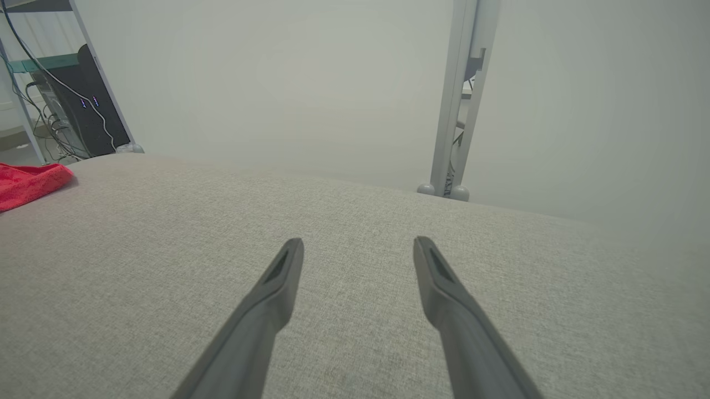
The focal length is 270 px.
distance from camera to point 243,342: 0.06 m
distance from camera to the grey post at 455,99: 0.52 m
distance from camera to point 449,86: 0.51 m
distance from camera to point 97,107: 1.40 m
